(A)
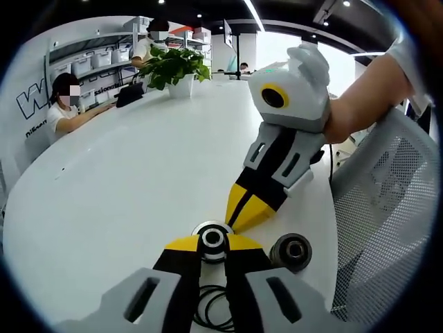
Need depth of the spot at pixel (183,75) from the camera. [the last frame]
~57.3 centimetres.
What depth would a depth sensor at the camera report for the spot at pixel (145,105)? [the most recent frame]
~64.9 centimetres.
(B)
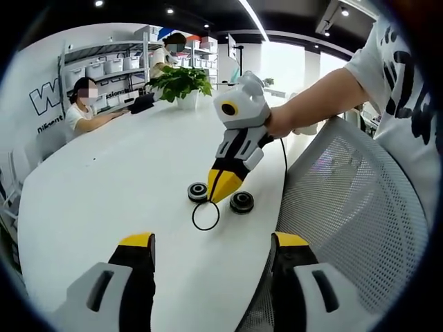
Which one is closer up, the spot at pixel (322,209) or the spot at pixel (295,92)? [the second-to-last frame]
The spot at pixel (295,92).
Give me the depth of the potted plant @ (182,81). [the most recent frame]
~71.1 centimetres.
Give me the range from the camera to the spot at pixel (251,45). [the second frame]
~346.5 centimetres.
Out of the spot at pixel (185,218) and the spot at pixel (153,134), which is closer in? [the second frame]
The spot at pixel (185,218).
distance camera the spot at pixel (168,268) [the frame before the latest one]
~6.3 centimetres.
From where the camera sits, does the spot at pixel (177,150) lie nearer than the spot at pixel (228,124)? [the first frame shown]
Yes.
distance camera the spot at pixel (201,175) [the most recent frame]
~33.1 centimetres.
